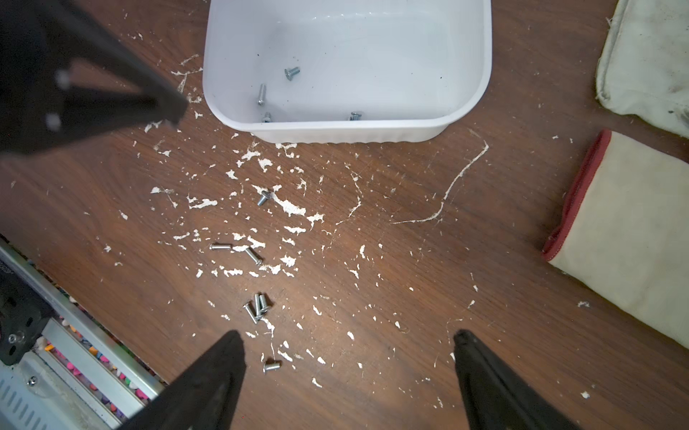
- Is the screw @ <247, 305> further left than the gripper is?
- yes
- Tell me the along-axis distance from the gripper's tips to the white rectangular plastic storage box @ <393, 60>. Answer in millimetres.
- about 241 mm
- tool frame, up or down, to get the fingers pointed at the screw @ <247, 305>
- down
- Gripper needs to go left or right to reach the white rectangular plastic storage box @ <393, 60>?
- right
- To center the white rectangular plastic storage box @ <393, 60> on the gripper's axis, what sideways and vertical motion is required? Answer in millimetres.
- right: 49 mm, up: 106 mm
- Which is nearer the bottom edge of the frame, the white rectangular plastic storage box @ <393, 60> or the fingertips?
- the fingertips
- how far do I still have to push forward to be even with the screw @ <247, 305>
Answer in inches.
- about 4.7 in
